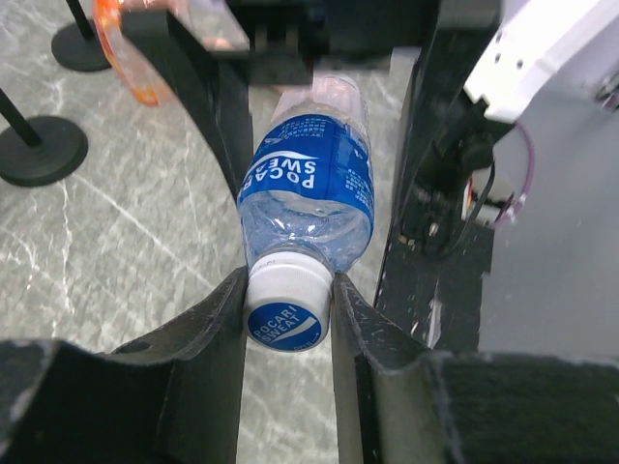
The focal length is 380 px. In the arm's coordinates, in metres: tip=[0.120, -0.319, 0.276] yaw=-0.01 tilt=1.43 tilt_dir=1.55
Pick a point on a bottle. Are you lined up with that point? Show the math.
Bottle: pixel (306, 197)
Spot straight below the gripper: (293, 279)
Offset right in the image ≈ 0.004 m
Offset up in the image ≈ 0.025 m
Image right, in the arm's axes = (cos(yaw), sin(yaw)) = (cos(-0.01), sin(-0.01)) = (1.000, -0.010)
Image up, in the arm's axes = (-sin(yaw), cos(yaw)) = (0.010, 1.000)
Move = offset right × image right + offset up × image up = 0.004 × (1.000, -0.010) + 0.025 × (0.010, 1.000) = (0.004, 0.025) m
New position = tip + move = (0.120, -0.319) + (0.004, 0.025) = (0.124, -0.294) m
Distance to move = √(0.004² + 0.025²) = 0.025 m
Lined up (within 0.02 m)? 0.025 ≥ 0.02, so no
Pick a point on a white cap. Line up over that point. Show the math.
White cap: pixel (288, 289)
Spot straight below the gripper: (293, 279)
Offset right in the image ≈ -0.002 m
Offset up in the image ≈ -0.015 m
Image right, in the arm's axes = (cos(yaw), sin(yaw)) = (cos(-0.01), sin(-0.01)) = (1.000, -0.010)
Image up, in the arm's axes = (-sin(yaw), cos(yaw)) = (0.010, 1.000)
Move = offset right × image right + offset up × image up = -0.002 × (1.000, -0.010) + (-0.015) × (0.010, 1.000) = (-0.002, -0.015) m
New position = tip + move = (0.120, -0.319) + (-0.002, -0.015) = (0.118, -0.334) m
Distance to move = √((-0.002)² + (-0.015)²) = 0.015 m
Already lined up (within 0.02 m)? 0.015 < 0.02, so yes
